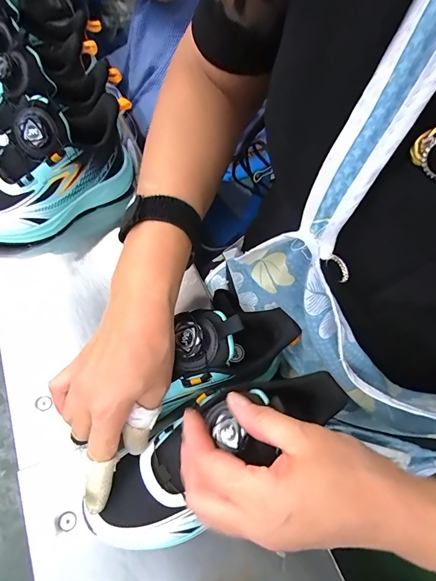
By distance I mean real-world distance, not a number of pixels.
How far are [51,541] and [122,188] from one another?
0.40m

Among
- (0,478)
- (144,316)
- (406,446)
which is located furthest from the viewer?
(406,446)

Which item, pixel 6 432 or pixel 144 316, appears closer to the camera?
pixel 144 316

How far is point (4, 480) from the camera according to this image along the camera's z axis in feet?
0.88

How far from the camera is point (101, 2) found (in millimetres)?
1224

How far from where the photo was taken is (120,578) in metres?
0.23

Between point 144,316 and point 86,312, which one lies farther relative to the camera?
point 86,312

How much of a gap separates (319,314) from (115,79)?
1.389ft

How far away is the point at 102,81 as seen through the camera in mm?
445

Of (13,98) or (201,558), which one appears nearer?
(201,558)

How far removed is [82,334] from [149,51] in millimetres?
597

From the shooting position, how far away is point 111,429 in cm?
20.5

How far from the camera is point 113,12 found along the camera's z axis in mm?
1310

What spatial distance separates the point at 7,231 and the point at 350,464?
1.324 feet

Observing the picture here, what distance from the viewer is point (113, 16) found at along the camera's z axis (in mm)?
1304

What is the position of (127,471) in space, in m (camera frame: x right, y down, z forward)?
(-0.071, 0.141, 0.233)

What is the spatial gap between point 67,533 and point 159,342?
192mm

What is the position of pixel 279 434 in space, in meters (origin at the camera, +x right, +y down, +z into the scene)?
(0.035, 0.086, 0.190)

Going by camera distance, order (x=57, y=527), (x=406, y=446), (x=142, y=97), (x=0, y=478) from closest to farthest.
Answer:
(x=57, y=527) → (x=0, y=478) → (x=406, y=446) → (x=142, y=97)

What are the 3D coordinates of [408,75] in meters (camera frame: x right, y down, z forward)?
(0.066, -0.074, 0.136)

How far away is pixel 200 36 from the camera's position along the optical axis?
0.828 ft

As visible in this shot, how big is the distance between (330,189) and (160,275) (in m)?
0.11

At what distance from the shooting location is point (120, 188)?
44.8 cm
